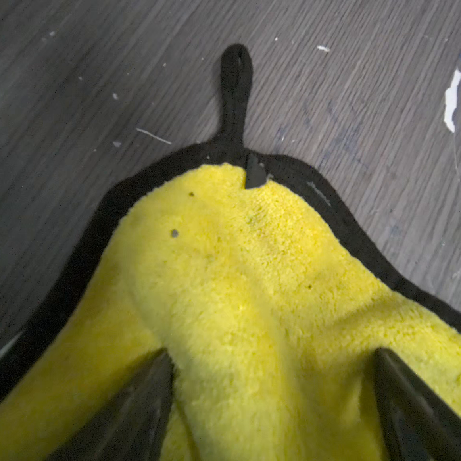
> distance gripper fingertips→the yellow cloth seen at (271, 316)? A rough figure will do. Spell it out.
two centimetres
